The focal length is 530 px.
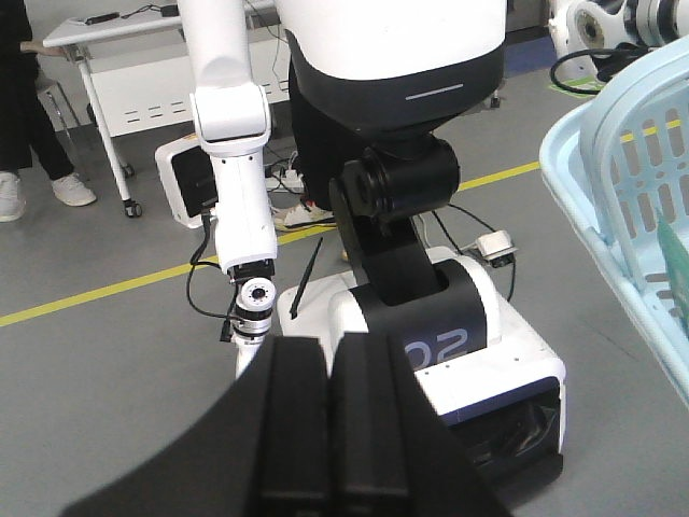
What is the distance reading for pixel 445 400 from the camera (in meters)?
0.905

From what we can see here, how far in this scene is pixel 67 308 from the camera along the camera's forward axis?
1.838m

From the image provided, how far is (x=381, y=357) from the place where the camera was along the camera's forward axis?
107 mm

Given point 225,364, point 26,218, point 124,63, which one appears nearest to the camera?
point 225,364

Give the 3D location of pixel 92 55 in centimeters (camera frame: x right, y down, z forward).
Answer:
(-98.5, -74.2, 220.5)

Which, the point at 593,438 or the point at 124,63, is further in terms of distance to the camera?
the point at 124,63

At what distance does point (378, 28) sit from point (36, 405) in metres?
1.407

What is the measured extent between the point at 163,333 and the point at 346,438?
1.662 metres

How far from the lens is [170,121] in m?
2.295

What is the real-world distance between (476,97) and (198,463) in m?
0.658

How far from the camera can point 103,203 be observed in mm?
2555

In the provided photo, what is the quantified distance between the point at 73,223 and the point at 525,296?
194.8 centimetres

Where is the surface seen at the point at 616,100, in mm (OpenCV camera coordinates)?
(153, -72, 285)

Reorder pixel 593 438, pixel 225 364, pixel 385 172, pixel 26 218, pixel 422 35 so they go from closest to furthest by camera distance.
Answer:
pixel 422 35 < pixel 385 172 < pixel 593 438 < pixel 225 364 < pixel 26 218

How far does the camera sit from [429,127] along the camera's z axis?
0.711m

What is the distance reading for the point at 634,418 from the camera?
1.170m

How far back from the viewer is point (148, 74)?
86.24 inches

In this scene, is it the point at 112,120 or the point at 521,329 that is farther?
the point at 112,120

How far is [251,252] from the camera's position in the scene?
2.493 ft

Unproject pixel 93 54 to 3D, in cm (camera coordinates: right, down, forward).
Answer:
(-98.1, -74.7, 220.6)

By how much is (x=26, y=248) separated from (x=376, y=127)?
2106mm

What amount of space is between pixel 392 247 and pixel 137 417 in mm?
844
